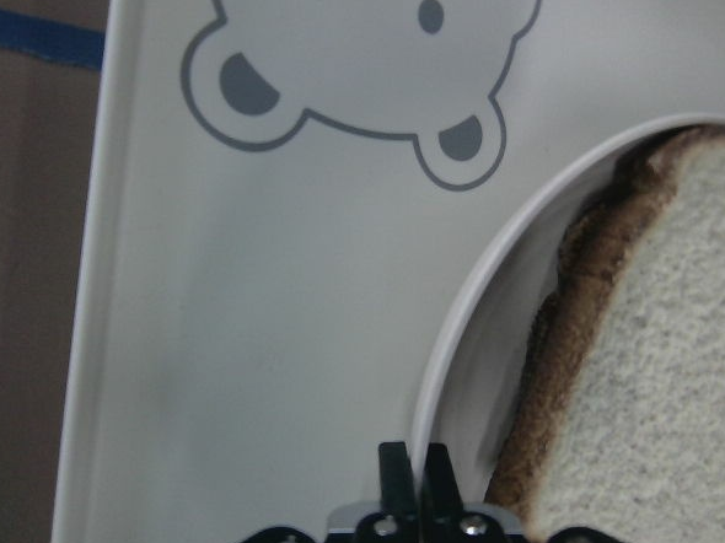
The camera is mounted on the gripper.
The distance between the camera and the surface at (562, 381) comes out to 15.3 cm.
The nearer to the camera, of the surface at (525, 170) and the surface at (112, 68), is the surface at (112, 68).
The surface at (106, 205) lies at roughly 14.7 cm from the camera.
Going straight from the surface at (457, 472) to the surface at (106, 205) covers 12.3 cm.
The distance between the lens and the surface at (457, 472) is 16.7 cm.
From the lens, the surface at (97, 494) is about 15.4 cm away.
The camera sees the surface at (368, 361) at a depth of 18.4 cm.
